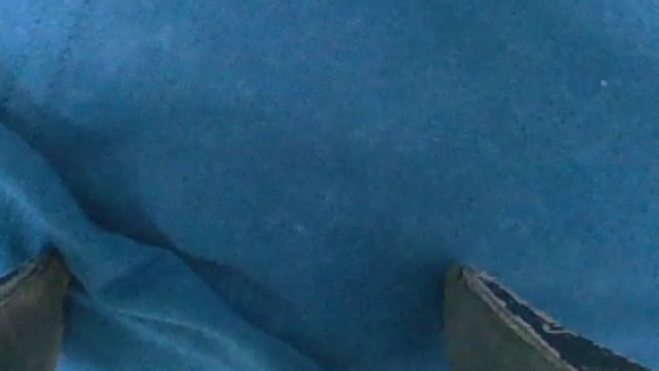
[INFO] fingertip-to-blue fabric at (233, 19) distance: 4.9cm
